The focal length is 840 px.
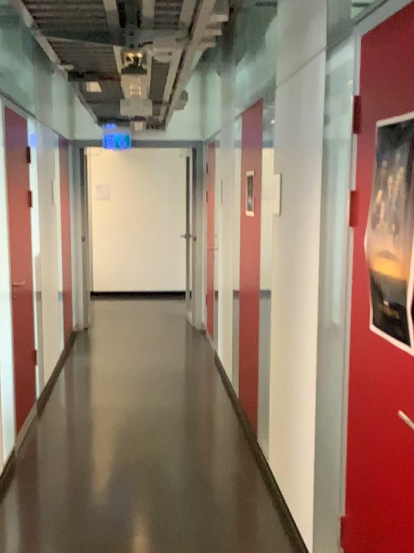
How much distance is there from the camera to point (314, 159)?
3454mm

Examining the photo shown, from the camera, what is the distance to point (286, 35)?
3.99m

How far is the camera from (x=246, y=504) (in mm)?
4246

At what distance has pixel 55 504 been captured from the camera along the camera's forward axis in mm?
4283

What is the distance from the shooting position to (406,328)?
2196mm

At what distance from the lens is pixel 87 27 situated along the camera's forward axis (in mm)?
3726

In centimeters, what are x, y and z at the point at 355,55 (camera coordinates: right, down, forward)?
(54, -80, 313)

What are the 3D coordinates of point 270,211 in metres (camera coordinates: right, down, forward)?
(0.34, -0.35, 4.57)

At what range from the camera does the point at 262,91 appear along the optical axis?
4911 millimetres

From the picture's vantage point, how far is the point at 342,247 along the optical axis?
122 inches

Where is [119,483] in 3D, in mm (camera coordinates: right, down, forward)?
(-488, 1150, 4604)

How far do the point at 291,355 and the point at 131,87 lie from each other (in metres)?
2.02

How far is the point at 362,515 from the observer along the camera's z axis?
264 cm
